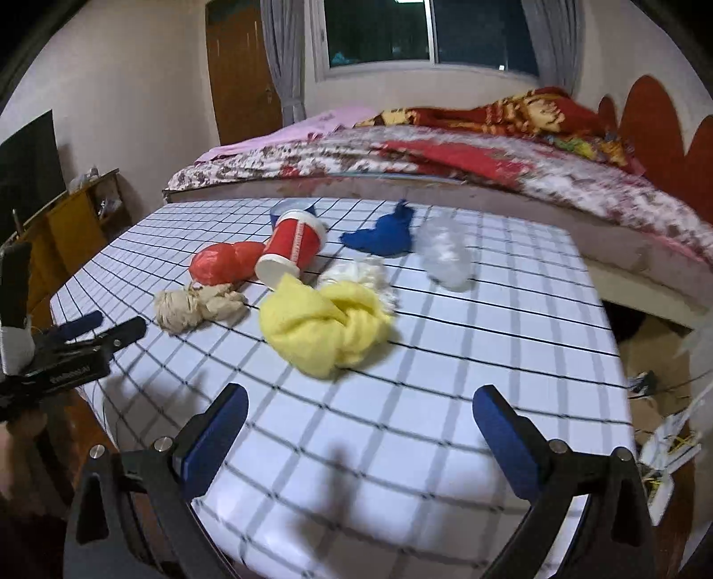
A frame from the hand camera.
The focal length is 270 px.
Tell me how long the red paper cup at <298, 238> is, end to end.
Options: 0.050 m | 0.099 m | 0.194 m | 0.381 m

0.099 m

how far away is the red paper cup at <298, 238> from the red bag at <219, 264>
Options: 0.049 m | 0.199 m | 0.099 m | 0.024 m

0.099 m

